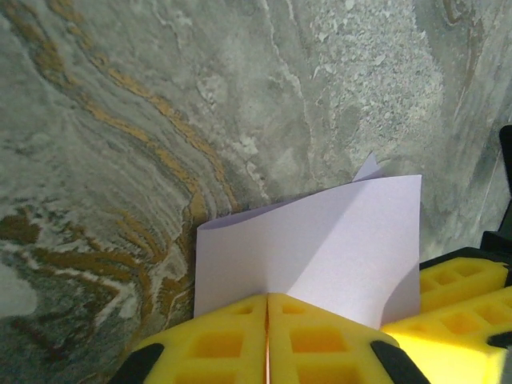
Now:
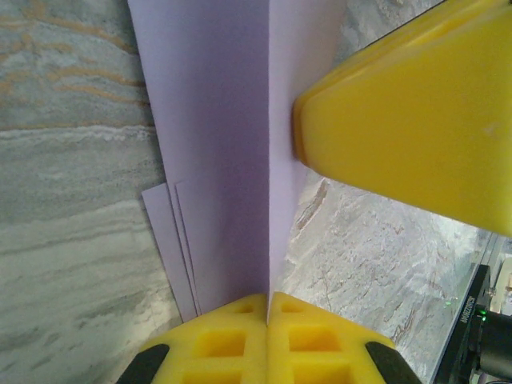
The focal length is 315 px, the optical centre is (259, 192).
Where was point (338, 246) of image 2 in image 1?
out of view
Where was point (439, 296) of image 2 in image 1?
out of view
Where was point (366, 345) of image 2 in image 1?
on the gripper
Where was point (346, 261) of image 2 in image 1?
out of view
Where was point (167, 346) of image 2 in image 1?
on the gripper
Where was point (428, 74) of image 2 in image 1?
out of view
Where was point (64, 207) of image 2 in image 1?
out of view
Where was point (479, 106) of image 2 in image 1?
out of view
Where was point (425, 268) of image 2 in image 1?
out of view
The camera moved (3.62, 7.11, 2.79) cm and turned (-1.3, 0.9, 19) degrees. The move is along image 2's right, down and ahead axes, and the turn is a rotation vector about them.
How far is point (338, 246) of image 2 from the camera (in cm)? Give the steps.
Match in image 1: out of view, so can't triangulate
Depth ≈ 13.4 cm
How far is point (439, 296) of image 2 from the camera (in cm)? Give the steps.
Match in image 1: out of view, so can't triangulate
Depth ≈ 25.8 cm
